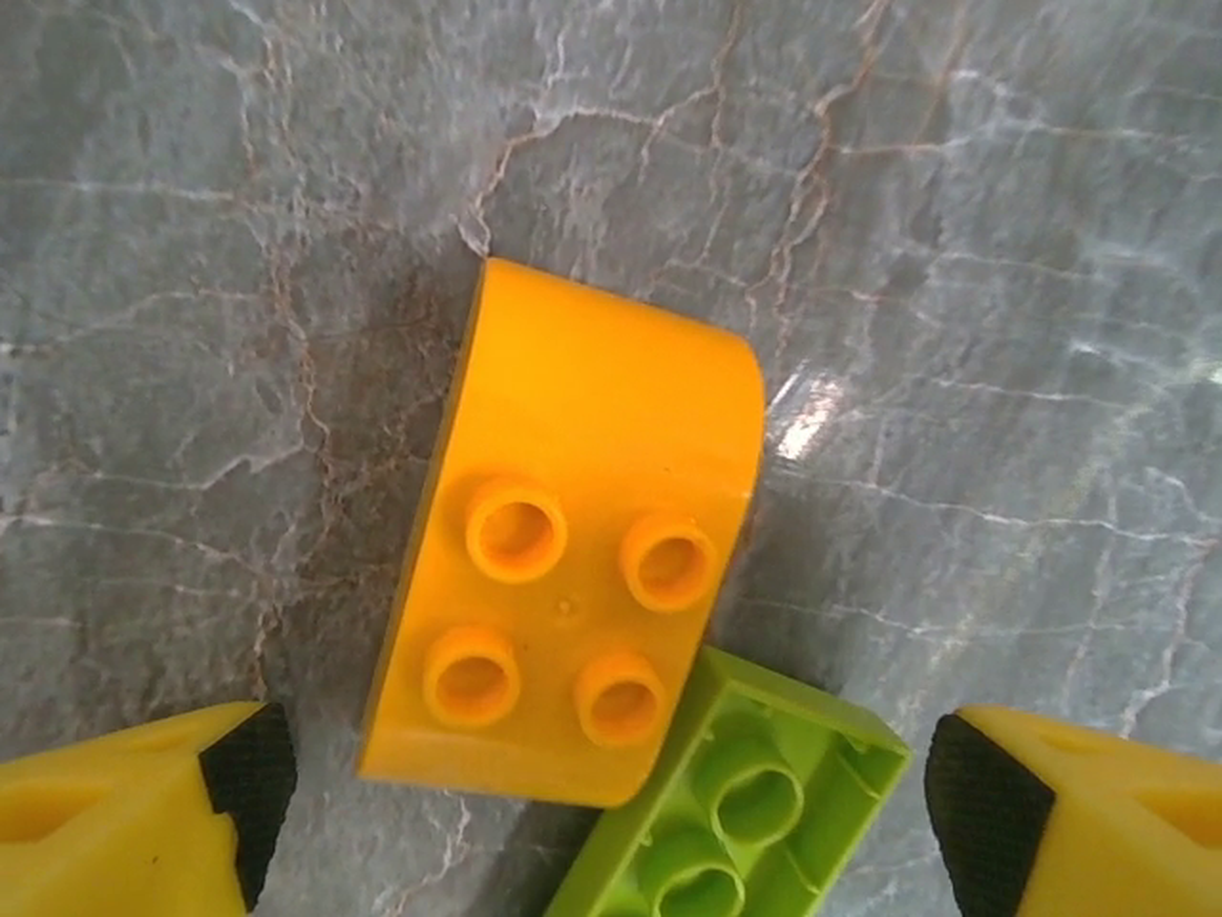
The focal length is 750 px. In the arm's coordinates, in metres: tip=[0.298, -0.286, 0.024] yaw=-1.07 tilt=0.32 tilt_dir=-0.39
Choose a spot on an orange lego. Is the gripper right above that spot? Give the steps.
Orange lego: pixel (583, 612)
Going straight down, the gripper lands at: (611, 738)
Gap right in the picture ≈ -0.005 m
Gap up in the picture ≈ 0.022 m
Picture right, in the arm's axes = (cos(yaw), sin(yaw)) = (cos(-1.07), sin(-1.07)) = (0.480, -0.877)
Picture up, in the arm's axes = (-sin(yaw), cos(yaw)) = (0.877, 0.480)
Move = gap right · picture right + gap up · picture up = -0.005 · (0.480, -0.877) + 0.022 · (0.877, 0.480) = (0.017, 0.015) m
New position = tip + move = (0.298, -0.286) + (0.017, 0.015) = (0.315, -0.271) m
Distance to move = √(0.017² + 0.015²) = 0.023 m
Lined up (within 0.02 m)? 0.023 ≥ 0.02, so no
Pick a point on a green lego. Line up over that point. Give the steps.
Green lego: pixel (736, 822)
Going straight down, the gripper lands at: (611, 738)
Gap right in the picture ≈ 0.016 m
Gap up in the picture ≈ -0.016 m
Picture right, in the arm's axes = (cos(yaw), sin(yaw)) = (cos(-1.07), sin(-1.07)) = (0.480, -0.877)
Picture up, in the arm's axes = (-sin(yaw), cos(yaw)) = (0.877, 0.480)
Move = gap right · picture right + gap up · picture up = 0.016 · (0.480, -0.877) + (-0.016) · (0.877, 0.480) = (-0.006, -0.022) m
New position = tip + move = (0.298, -0.286) + (-0.006, -0.022) = (0.292, -0.308) m
Distance to move = √((-0.006)² + (-0.022)²) = 0.023 m
Lined up to begin with (within 0.02 m)? 0.023 ≥ 0.02, so no
